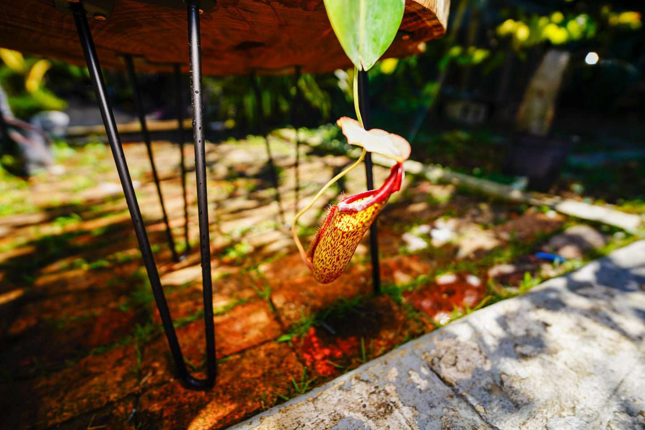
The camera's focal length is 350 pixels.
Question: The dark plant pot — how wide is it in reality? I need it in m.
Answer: Approx. 0.193 m.

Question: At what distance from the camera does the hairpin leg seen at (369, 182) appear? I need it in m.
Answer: Approx. 0.487 m.

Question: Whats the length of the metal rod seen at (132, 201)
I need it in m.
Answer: Approx. 0.394 m.

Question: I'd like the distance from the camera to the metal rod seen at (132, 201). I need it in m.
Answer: Approx. 0.344 m.

